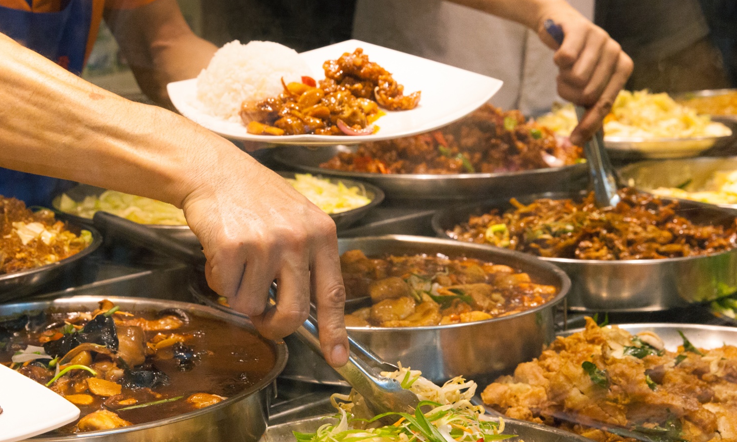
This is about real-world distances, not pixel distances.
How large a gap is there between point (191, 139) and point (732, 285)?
71.6 inches

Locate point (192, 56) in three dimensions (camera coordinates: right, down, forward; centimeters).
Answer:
(-51, -48, 240)

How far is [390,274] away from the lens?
7.90 ft

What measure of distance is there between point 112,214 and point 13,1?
66 centimetres

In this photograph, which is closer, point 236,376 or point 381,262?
point 236,376

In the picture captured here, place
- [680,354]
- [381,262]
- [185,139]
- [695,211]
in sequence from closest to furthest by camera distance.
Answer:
[185,139] < [680,354] < [381,262] < [695,211]

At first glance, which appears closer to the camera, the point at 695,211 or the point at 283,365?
the point at 283,365

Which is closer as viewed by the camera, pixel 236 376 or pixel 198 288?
pixel 236 376

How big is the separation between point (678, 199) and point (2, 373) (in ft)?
7.77

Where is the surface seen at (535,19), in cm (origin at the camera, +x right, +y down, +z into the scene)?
(56, -68, 281)

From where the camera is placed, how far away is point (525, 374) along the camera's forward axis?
1942 mm

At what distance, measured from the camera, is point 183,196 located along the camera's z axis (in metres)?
1.49

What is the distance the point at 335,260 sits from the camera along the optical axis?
1482 mm

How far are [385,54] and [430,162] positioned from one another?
0.92 meters

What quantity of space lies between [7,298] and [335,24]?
123 cm

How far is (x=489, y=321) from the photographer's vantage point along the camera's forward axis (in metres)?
1.96

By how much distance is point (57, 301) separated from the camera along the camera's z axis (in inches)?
79.6

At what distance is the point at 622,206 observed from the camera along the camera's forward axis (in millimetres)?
2920

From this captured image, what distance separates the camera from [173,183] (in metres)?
1.50

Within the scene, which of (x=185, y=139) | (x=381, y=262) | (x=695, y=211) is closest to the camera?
(x=185, y=139)

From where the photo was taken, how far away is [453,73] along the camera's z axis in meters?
2.40

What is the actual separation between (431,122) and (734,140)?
240 centimetres

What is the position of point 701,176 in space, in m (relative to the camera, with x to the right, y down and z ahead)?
(1.41, -0.19, 3.61)
